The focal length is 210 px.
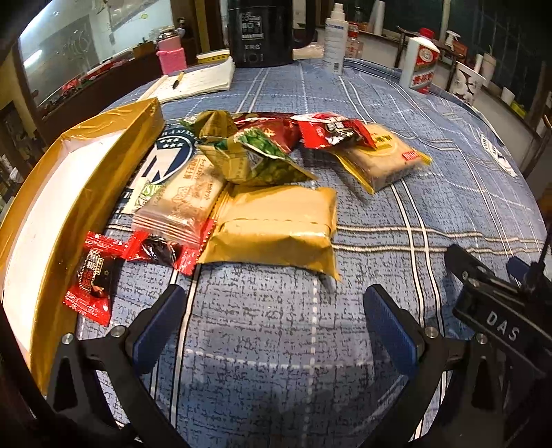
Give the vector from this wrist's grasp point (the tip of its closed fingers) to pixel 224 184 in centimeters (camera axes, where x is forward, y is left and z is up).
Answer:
(0.6, 3.3, 6.3)

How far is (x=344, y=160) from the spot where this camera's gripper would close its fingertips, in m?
0.105

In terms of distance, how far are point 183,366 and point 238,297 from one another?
0.166ft

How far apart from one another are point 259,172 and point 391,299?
0.303 ft

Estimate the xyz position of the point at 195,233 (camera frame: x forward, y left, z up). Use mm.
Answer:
(108, 42, -3)

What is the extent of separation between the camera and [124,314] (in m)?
0.099

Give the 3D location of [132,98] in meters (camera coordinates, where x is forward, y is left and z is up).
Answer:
(0.326, 0.310, 0.283)

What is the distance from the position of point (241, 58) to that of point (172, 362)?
513 mm

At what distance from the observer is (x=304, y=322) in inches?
3.99

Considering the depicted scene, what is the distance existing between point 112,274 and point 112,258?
1.4 cm

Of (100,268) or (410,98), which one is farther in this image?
(410,98)

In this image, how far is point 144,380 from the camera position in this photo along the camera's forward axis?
0.256 ft

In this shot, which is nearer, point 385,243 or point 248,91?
point 385,243

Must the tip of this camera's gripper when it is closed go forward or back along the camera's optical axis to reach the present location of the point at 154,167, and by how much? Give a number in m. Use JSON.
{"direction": "forward", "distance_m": 0.044}

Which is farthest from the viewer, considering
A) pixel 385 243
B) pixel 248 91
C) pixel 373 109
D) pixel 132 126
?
pixel 248 91

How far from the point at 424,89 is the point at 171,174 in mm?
523

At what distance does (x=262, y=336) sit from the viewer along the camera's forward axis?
9.7 centimetres

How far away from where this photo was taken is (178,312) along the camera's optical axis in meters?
0.091

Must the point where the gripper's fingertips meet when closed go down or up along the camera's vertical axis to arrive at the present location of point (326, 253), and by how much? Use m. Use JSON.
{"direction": "up", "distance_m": 0.022}

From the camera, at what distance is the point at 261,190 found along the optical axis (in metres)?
0.121

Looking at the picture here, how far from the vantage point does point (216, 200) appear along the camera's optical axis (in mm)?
127

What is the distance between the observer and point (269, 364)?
0.292 feet

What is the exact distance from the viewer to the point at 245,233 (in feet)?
0.333

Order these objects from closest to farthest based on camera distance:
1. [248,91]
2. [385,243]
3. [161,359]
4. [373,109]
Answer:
[161,359] < [385,243] < [373,109] < [248,91]

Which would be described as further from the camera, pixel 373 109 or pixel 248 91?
pixel 248 91

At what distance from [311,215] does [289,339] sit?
0.209 ft

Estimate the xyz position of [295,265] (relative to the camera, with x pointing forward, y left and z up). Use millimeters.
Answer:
(119, -13, -22)
